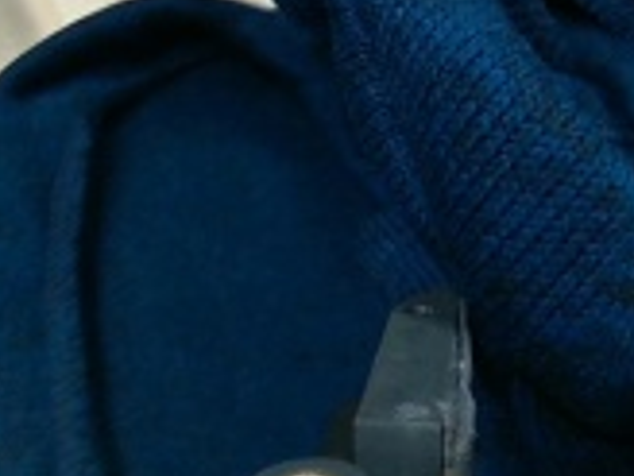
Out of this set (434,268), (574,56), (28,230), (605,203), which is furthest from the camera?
(28,230)

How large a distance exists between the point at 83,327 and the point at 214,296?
0.033m

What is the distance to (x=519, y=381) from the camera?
0.355 feet

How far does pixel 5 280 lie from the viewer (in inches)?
9.04

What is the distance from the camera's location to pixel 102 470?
0.668 ft

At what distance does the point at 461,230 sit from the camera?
10.4 cm

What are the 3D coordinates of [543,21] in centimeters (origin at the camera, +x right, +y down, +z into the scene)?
(4.3, -4.2, 15.9)

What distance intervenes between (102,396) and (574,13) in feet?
0.467

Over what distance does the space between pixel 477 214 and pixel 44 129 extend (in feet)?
0.610

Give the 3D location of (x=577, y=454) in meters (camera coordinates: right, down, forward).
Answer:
(0.033, 0.028, 0.103)

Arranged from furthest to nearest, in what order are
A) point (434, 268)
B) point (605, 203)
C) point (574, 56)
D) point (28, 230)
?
point (28, 230) > point (574, 56) > point (434, 268) > point (605, 203)

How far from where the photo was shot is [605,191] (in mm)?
92

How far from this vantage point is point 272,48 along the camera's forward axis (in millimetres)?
262

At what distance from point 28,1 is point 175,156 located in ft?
0.266

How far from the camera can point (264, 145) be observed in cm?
25.6

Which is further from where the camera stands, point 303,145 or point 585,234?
point 303,145

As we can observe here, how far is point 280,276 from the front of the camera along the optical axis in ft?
0.762

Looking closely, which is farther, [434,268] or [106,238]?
[106,238]

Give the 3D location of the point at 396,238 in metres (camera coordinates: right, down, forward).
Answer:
(0.013, 0.000, 0.132)

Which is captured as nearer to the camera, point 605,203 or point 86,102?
point 605,203

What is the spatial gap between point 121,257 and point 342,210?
2.37 inches

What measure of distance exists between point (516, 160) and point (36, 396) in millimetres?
150

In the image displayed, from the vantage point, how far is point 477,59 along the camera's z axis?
3.96 inches
